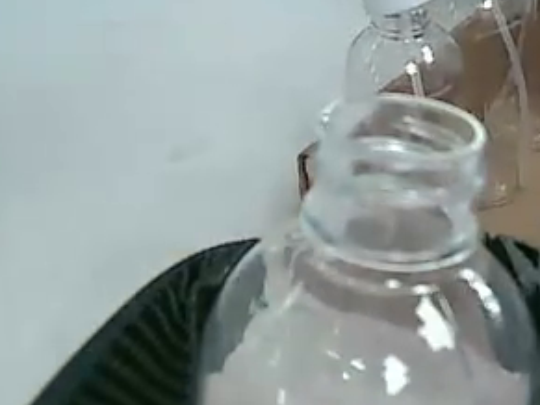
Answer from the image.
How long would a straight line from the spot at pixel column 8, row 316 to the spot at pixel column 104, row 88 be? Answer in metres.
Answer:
Approx. 0.165 m
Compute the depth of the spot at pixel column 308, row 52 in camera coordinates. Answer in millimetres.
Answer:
Approx. 467 mm
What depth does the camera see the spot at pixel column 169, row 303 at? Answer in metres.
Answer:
Approx. 0.114 m
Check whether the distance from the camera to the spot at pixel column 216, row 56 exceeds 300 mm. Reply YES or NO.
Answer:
YES
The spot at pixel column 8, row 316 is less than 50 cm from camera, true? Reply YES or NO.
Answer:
YES
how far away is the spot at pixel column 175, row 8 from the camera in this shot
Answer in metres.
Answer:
Approx. 0.535 m
